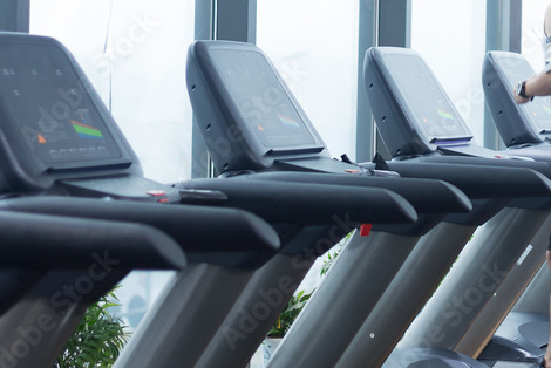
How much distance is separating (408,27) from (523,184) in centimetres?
238

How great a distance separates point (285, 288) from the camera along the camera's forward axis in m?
2.76

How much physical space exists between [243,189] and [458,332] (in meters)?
1.62

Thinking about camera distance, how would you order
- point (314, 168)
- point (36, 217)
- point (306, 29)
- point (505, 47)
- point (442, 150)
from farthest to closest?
point (505, 47) → point (306, 29) → point (442, 150) → point (314, 168) → point (36, 217)

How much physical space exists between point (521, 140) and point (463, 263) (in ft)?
2.07

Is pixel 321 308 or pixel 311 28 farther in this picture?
pixel 311 28

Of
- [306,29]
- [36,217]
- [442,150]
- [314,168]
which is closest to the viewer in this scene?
[36,217]

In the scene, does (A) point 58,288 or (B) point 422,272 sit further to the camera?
(B) point 422,272

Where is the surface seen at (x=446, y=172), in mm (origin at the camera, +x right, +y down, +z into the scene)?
(419, -27, 3053)

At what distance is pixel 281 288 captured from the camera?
276cm

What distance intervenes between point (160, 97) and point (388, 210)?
5.88 ft

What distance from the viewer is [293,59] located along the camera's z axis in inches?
187

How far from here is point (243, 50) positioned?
3010 millimetres

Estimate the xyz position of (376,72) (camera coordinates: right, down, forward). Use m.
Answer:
(0.29, -0.32, 3.54)

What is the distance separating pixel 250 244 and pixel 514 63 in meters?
2.73

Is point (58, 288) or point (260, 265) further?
point (260, 265)

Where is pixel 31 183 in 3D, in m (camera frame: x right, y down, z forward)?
(-0.43, 0.00, 2.23)

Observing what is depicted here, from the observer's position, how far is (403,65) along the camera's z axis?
3654 millimetres

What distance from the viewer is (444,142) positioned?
3.58 metres

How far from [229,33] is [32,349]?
7.71 ft

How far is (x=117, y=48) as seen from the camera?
3865 millimetres

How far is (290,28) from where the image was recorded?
4.71 meters

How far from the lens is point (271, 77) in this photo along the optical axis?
3.04m
